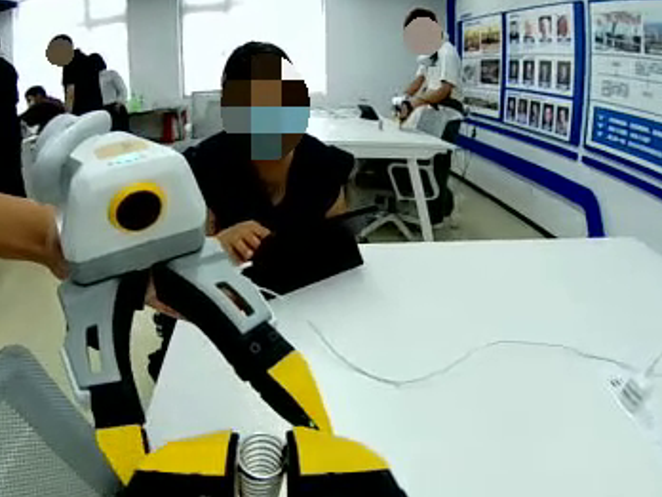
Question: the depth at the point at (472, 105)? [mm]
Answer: 3957

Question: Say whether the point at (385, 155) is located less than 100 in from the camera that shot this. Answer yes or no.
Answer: Yes.

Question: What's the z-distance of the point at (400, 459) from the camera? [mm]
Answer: 350

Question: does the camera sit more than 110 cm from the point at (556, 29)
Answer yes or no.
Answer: Yes.

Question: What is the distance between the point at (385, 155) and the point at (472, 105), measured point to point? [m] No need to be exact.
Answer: 2.43

